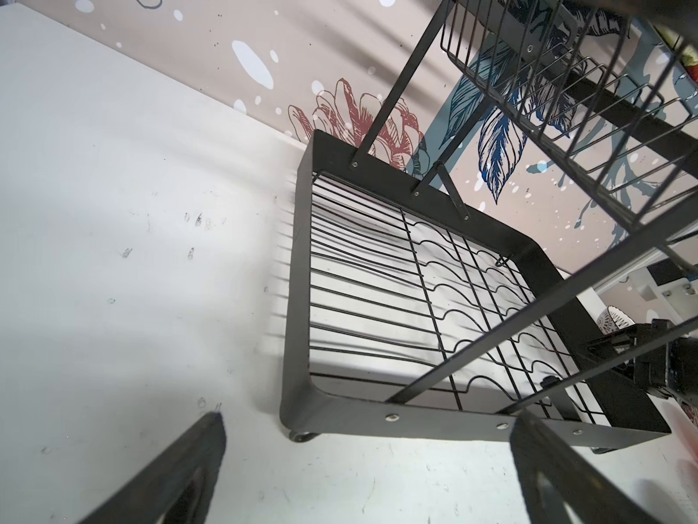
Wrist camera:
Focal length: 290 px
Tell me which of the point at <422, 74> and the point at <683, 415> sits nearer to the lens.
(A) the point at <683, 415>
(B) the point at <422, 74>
B
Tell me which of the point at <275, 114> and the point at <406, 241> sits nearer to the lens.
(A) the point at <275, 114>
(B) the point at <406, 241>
B
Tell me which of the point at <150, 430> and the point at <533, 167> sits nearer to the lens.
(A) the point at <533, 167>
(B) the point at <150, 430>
B
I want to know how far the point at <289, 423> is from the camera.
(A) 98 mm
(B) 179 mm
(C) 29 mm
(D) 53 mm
B
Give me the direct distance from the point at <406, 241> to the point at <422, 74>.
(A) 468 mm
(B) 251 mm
B
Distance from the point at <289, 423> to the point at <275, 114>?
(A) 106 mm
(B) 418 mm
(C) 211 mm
B
